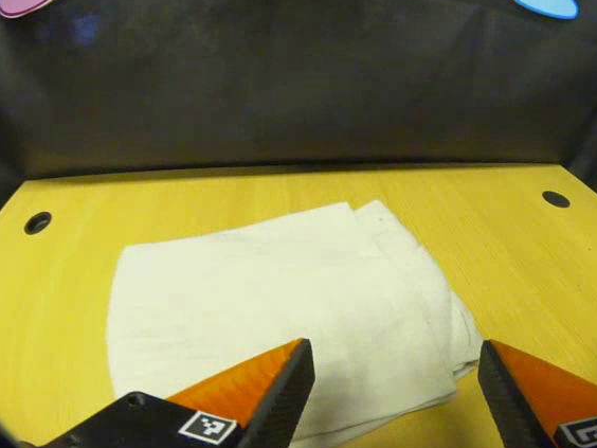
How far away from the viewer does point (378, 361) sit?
approx. 21.6 cm
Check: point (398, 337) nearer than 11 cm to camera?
no
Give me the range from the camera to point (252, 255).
approx. 33.3 cm
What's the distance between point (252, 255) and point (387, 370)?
approx. 17.9 cm
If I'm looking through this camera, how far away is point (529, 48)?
approx. 29.7 cm
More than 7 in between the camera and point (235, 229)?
yes
